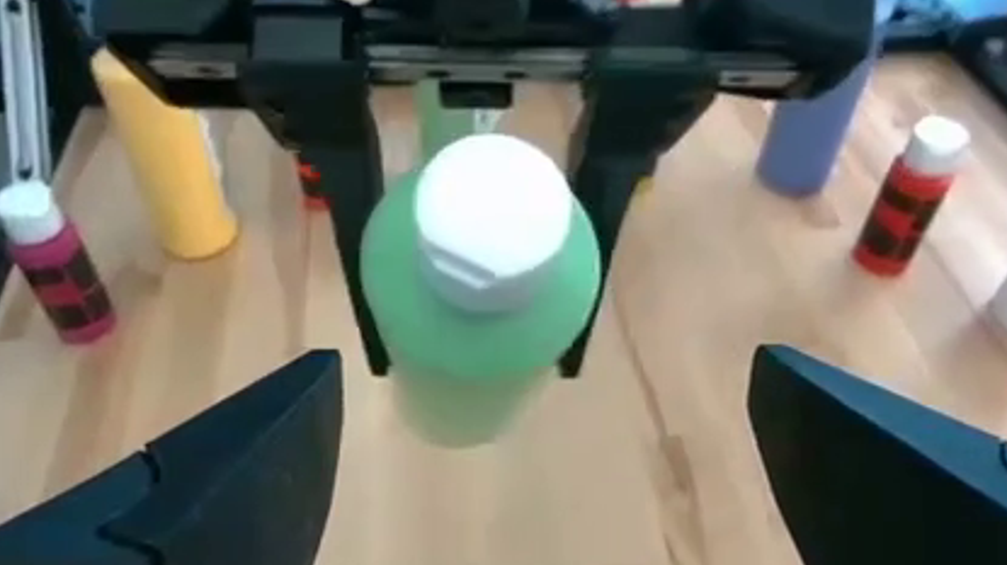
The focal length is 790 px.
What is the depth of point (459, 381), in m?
0.155
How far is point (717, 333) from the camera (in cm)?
45.8
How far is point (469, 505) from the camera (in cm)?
38.2
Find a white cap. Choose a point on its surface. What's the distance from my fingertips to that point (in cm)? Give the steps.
Where the fingertips would meet: pixel (567, 385), depth ~ 10.9 cm
White cap: pixel (496, 221), depth ~ 13.3 cm
Ahead = object depth - fingertip depth = 13.3 - 10.9 = 2.4 cm
Right of the fingertips ~ -1.0 cm
Down from the fingertips ~ -2.3 cm
Straight-line distance = sqrt(ahead**2 + right**2 + down**2) = sqrt(2.4**2 + (-1.0)**2 + (-2.3)**2) = 3.5 cm
